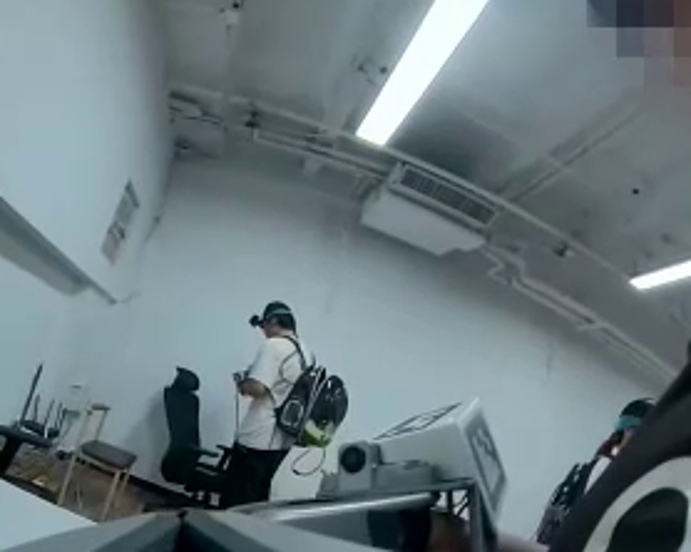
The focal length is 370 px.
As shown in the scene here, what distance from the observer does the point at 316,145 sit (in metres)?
3.000

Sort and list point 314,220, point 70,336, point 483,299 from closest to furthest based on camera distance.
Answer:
point 70,336
point 314,220
point 483,299

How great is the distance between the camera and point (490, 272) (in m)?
3.553

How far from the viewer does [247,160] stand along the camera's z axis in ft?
10.988

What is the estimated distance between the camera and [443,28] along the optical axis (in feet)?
5.407

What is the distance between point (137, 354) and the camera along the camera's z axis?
259.8 centimetres

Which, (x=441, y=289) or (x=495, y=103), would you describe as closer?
(x=495, y=103)

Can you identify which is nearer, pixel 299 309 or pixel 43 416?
pixel 43 416

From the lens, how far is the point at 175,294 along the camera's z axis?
9.303ft

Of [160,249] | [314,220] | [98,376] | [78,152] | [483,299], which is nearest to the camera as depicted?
[78,152]

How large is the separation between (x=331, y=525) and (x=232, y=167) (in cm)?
346.6

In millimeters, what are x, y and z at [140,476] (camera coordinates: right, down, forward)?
(-1505, 1589, 2365)

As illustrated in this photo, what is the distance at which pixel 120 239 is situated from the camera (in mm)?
2285

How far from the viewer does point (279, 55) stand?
7.763 feet

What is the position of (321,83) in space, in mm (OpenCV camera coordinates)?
(-88, -1308, 2567)

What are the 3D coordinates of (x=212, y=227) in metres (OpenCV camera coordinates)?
(-1.091, -0.439, 3.090)

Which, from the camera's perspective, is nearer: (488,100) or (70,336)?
(70,336)

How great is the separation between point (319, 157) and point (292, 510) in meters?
3.080

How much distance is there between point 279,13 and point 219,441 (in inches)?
118.27

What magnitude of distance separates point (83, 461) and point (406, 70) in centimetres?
311.3

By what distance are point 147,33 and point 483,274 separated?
348.0 centimetres

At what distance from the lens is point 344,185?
362.1 centimetres

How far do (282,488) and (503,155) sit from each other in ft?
10.021
